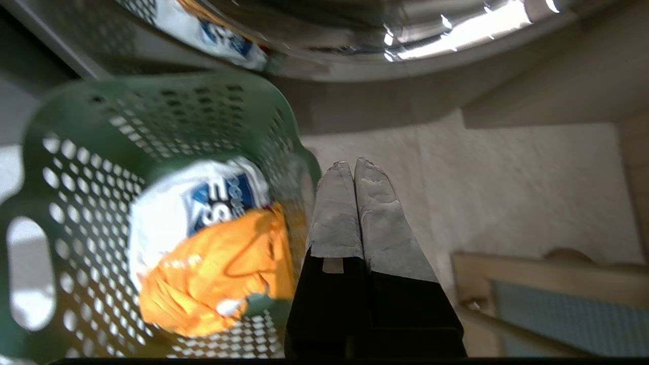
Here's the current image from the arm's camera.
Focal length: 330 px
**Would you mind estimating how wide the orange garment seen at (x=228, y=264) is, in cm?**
roughly 24.6 cm

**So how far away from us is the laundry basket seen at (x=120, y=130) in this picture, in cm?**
roughly 45.7 cm

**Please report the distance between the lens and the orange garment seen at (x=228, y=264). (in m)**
roughly 0.522 m

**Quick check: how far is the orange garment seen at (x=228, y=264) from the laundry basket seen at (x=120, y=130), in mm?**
roughly 253 mm

